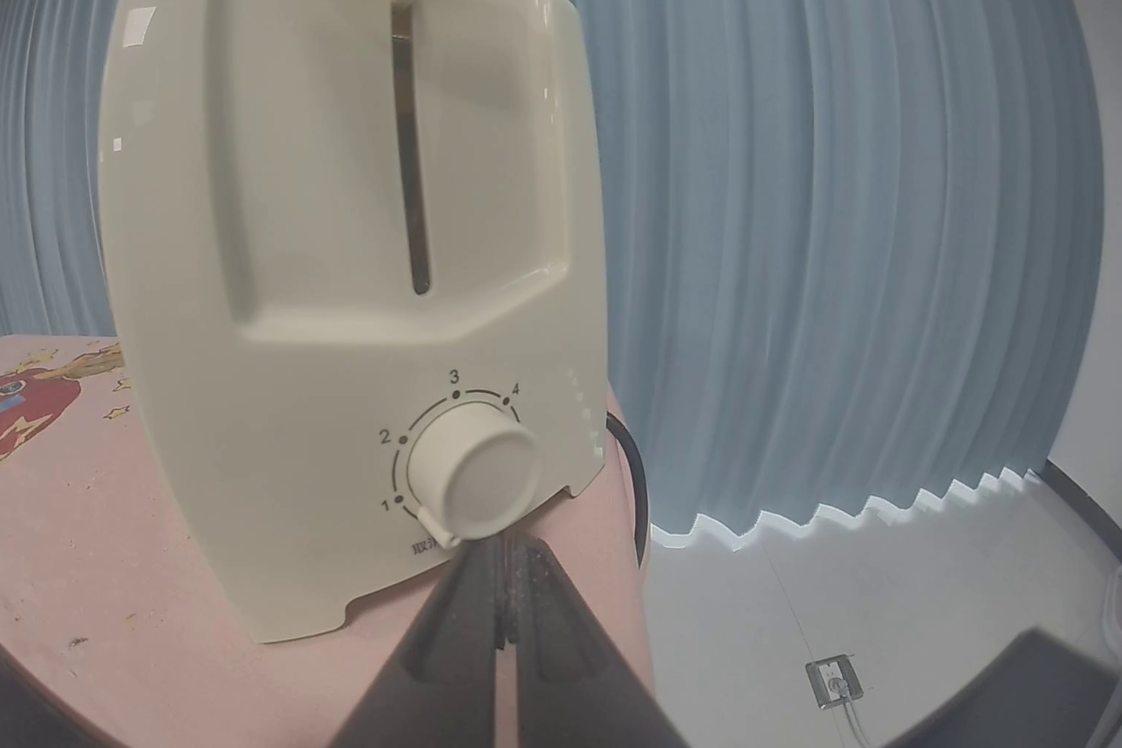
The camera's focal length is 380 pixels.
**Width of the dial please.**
0.030 metres

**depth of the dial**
0.076 metres

